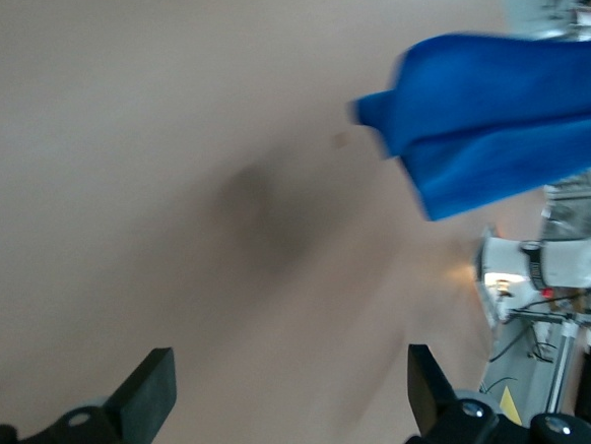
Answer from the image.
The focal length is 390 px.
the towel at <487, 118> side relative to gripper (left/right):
right
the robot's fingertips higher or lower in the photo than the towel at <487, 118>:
lower
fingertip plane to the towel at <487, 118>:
0.175 m
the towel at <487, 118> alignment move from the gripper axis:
right by 0.152 m, up by 0.119 m
